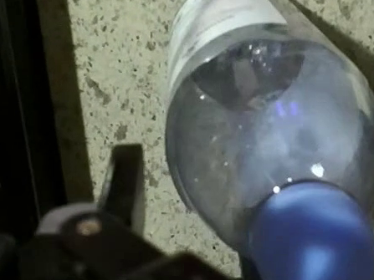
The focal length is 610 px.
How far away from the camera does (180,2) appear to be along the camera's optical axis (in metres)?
0.376

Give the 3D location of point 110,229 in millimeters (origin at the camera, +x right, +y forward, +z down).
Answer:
(-14, 116, 17)

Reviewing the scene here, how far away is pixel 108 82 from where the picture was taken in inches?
15.51

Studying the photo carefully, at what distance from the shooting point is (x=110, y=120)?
1.325ft

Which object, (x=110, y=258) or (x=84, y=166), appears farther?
(x=84, y=166)

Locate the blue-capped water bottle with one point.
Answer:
(270, 100)

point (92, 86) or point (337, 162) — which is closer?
point (337, 162)

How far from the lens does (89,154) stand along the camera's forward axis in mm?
413

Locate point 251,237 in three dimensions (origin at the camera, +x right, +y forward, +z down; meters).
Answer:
(0.019, 0.178, 0.028)

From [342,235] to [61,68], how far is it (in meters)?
0.269

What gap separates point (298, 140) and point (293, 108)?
0.010 metres

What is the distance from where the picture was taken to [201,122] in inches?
7.66

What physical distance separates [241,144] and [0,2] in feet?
0.650

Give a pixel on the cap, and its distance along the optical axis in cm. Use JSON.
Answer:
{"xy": [314, 241], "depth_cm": 16.1}

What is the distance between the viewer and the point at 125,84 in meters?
0.395

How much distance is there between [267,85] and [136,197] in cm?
7.3

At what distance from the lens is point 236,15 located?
243mm

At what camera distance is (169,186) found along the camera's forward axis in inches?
16.69
